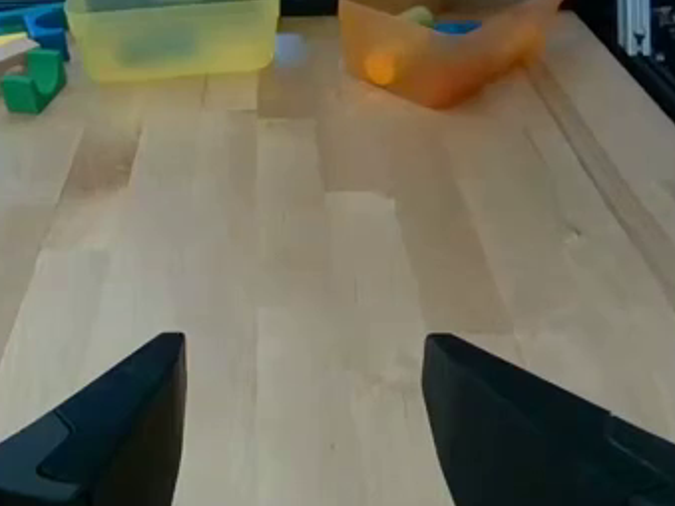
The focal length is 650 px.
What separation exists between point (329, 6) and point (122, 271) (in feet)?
1.357

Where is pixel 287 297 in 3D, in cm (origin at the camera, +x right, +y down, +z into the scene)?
(-3.0, 2.6, 37.7)

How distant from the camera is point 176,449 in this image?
0.308 feet

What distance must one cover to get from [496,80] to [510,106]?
0.043 m

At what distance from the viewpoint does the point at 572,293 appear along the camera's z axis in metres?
0.398

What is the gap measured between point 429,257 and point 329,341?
9.3 cm

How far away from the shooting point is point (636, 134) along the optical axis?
20.96 inches

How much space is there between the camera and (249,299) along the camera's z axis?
0.373 meters

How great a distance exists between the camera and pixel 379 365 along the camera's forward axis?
34.7 cm

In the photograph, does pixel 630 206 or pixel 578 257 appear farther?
pixel 630 206

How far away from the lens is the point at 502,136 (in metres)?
0.520

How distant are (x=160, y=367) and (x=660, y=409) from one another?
1.045 feet

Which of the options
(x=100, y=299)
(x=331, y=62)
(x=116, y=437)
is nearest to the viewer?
(x=116, y=437)

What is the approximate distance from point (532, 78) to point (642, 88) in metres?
0.088

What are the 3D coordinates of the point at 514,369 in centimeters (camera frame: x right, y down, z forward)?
(2.4, 1.6, 9.5)

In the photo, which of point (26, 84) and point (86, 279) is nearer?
point (86, 279)

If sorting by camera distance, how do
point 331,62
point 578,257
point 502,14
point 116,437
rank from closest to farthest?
point 116,437, point 578,257, point 502,14, point 331,62

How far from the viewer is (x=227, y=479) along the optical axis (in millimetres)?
291

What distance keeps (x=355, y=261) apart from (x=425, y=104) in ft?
0.656

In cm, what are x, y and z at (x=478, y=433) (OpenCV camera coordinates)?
(1.8, 2.4, 9.0)

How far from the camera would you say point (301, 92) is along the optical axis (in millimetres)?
556

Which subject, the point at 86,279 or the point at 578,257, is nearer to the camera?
the point at 86,279

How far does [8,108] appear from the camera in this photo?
0.511 meters
